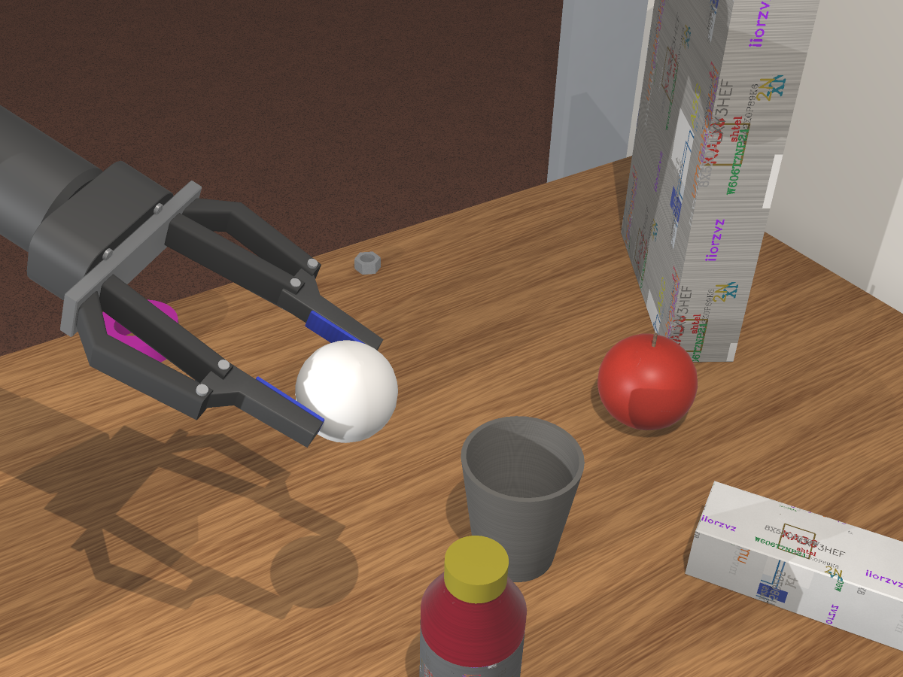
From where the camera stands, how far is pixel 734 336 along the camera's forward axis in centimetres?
78.6

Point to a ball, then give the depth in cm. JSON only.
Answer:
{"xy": [348, 390], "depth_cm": 41.9}

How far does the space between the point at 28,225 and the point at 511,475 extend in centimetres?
32.9

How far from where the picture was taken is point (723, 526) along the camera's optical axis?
0.613 m

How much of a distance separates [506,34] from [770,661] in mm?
3134

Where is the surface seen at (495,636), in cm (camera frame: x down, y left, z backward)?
(14.0, -2.1, -49.1)

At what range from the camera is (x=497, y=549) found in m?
0.495

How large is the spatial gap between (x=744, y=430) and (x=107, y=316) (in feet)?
1.567

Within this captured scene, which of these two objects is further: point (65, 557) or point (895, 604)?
point (65, 557)

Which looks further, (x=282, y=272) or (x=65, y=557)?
(x=65, y=557)

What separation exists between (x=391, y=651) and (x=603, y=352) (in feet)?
1.030

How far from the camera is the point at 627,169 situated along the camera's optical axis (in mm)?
1046

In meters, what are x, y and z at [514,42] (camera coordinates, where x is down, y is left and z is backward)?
(-0.967, -0.205, -3.427)

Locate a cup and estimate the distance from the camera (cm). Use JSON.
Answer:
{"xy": [521, 472], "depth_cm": 64.2}

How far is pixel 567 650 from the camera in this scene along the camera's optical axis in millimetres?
588

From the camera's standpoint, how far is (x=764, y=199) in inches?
28.16

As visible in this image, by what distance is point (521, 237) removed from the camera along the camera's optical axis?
0.938m

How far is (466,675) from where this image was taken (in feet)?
1.646

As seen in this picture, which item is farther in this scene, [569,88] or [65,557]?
[569,88]
